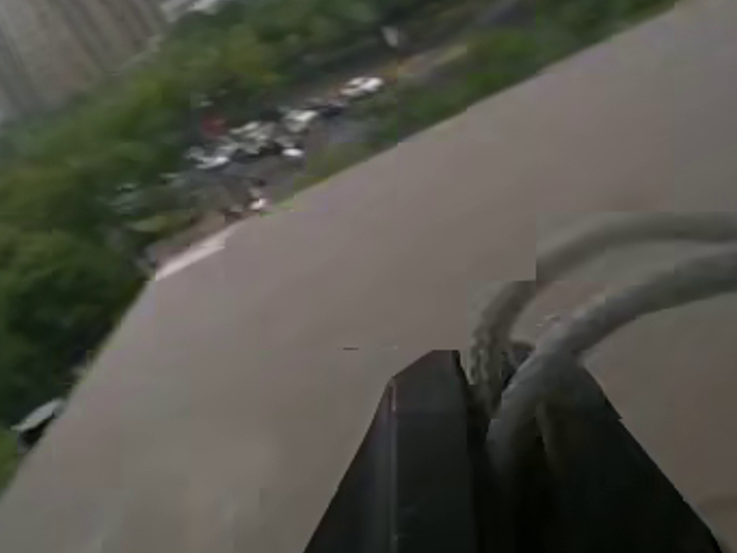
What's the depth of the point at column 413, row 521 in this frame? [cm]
6.5
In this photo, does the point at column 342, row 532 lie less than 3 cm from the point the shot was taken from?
No.
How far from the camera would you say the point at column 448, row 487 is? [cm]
6.8
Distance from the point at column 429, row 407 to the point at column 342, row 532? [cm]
1.5
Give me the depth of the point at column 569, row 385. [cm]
7.8
